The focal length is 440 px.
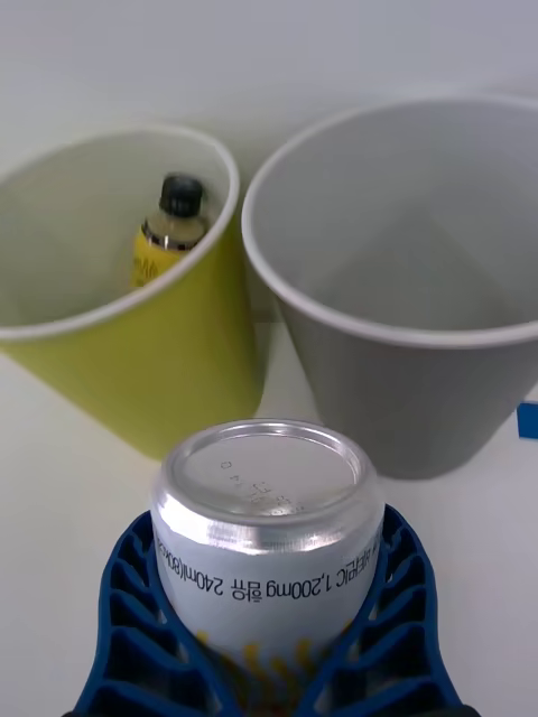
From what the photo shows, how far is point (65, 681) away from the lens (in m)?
0.327

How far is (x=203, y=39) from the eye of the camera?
10.30 inches

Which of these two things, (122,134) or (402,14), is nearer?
(402,14)

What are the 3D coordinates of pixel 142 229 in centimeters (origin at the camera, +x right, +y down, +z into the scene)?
(-9.6, -10.1, 34.0)

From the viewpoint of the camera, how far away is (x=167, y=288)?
0.754 feet

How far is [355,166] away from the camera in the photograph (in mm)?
314

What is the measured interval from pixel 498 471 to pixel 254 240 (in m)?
0.284

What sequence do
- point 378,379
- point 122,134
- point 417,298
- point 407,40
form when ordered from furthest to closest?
point 417,298
point 122,134
point 407,40
point 378,379

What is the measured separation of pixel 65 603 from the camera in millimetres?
359

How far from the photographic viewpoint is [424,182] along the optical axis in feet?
1.063

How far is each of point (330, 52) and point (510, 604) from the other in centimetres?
38.8

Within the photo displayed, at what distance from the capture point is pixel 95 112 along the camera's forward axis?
313mm

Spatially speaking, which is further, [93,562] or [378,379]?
[93,562]

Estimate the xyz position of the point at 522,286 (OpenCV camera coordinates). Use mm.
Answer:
(193, -56, 330)

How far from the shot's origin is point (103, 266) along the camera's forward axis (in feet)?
1.284

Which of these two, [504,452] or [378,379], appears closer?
[378,379]

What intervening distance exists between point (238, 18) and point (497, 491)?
382 millimetres

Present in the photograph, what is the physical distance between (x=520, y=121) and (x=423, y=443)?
21.4cm

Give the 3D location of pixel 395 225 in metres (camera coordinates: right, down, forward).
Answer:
(0.102, -0.107, 0.351)

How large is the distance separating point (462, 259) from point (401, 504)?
0.208m

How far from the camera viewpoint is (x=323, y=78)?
27.7 cm

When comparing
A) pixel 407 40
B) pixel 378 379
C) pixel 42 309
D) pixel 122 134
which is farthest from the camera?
pixel 42 309

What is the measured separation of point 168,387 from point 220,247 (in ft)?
0.349
